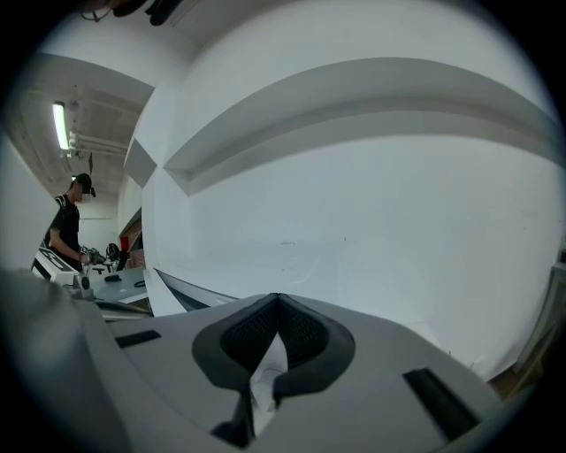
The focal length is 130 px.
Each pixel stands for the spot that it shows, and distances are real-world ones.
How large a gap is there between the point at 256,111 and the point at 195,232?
622mm

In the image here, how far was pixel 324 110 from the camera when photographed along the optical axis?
0.354 m

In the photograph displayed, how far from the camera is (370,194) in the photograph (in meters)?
0.318

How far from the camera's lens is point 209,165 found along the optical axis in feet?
1.906

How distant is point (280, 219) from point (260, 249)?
0.129 meters

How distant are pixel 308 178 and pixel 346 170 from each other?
11.4cm

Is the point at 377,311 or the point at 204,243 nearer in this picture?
the point at 377,311

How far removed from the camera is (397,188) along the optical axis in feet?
0.940

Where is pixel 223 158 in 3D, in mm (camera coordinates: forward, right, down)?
(538, -267, -305)

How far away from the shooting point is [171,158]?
486 mm

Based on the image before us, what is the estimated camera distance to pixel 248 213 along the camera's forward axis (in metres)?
0.482

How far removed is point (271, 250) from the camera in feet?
1.455

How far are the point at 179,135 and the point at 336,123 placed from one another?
0.640m

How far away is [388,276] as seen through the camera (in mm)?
298

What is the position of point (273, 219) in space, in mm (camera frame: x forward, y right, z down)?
(440, -29, -21)

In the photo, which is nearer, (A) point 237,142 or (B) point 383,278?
(B) point 383,278
